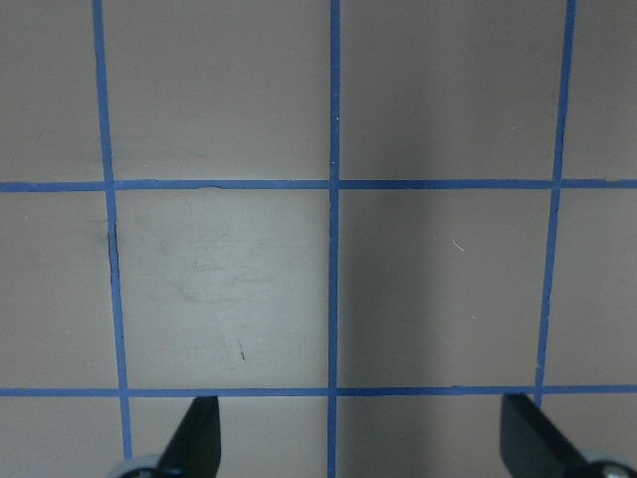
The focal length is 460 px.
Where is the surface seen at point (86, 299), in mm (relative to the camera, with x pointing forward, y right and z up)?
(511, -263, -68)

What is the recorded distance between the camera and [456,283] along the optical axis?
0.52 m

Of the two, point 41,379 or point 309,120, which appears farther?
point 41,379

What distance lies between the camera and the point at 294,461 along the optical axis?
1.791 feet

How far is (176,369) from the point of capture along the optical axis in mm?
526

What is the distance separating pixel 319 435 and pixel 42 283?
358mm

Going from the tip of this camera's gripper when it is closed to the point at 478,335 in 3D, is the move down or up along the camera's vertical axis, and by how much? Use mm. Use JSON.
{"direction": "down", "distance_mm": 52}

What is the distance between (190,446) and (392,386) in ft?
1.47

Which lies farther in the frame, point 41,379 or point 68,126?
point 41,379

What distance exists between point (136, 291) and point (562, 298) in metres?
0.48

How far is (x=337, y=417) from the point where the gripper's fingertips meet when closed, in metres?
0.41

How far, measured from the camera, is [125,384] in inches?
20.78

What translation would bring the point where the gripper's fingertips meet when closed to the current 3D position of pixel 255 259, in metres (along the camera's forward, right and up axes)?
(0.347, -0.086, 0.035)

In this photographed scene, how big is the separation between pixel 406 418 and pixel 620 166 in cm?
36.8

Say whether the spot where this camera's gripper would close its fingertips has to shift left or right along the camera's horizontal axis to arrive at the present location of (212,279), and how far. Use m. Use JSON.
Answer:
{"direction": "left", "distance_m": 0.134}

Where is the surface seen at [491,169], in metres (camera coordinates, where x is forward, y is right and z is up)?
(0.495, 0.181, 0.074)

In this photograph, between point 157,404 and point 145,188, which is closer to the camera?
point 145,188

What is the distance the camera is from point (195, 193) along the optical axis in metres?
0.49

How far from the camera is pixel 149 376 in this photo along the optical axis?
527 mm

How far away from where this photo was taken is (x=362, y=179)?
0.49 meters

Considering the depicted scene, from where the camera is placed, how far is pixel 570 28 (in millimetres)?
474

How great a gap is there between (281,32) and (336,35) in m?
0.06

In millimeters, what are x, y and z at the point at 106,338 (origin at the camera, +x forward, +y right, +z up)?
(519, -245, -113)

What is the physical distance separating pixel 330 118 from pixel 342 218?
0.352 feet

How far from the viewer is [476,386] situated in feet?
1.75
